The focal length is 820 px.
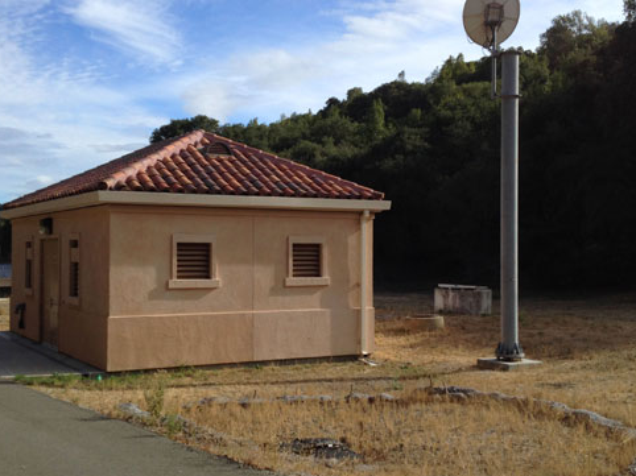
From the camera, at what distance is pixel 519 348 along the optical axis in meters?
15.0

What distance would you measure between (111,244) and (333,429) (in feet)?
18.2

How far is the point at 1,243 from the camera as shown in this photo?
2949 inches

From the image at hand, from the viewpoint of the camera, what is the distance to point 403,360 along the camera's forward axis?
16.1 m

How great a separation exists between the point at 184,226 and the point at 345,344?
12.8 ft

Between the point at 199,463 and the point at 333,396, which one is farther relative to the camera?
the point at 333,396

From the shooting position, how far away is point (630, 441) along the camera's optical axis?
330 inches

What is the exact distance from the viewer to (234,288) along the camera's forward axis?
14.3 m

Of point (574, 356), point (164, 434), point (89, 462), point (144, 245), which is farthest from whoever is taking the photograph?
point (574, 356)

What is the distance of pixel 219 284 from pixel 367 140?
44.2m

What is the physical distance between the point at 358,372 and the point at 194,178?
4.45 m

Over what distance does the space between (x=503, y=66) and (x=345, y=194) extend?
381cm

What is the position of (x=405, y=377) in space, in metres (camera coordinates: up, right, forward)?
(-2.37, 1.49, 13.82)

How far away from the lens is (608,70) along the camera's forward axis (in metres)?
34.6

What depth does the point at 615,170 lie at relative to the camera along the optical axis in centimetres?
3291

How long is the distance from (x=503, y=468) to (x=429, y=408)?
314cm

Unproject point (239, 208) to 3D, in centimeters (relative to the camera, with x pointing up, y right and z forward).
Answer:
(51, -137, 1431)

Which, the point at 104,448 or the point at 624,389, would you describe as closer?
the point at 104,448

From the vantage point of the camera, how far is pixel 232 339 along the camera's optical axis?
14.3 m

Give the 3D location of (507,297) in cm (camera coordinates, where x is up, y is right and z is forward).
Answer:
(-108, 345, 1485)

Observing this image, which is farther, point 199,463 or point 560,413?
point 560,413

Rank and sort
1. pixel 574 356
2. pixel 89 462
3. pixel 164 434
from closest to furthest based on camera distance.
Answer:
pixel 89 462 < pixel 164 434 < pixel 574 356

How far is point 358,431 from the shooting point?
930cm
